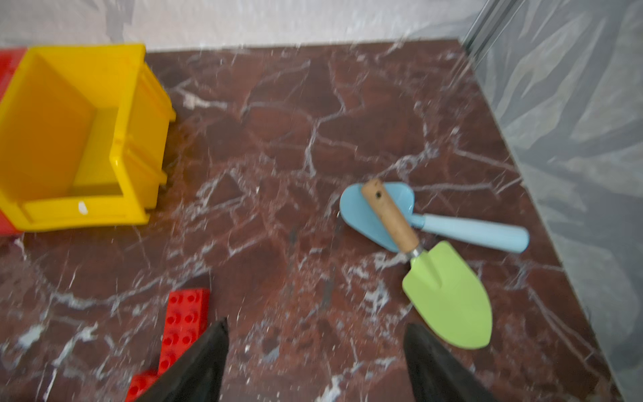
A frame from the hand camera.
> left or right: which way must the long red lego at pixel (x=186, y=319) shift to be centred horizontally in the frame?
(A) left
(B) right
B
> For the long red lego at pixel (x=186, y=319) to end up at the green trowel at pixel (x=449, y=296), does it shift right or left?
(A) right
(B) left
A
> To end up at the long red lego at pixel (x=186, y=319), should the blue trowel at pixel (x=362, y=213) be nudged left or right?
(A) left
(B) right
A
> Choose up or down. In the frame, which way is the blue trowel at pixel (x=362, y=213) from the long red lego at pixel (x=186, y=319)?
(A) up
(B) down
A
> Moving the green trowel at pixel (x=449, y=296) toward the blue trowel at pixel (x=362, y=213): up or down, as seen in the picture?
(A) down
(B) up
B
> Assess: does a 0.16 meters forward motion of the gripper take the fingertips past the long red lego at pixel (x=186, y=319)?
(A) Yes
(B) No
A
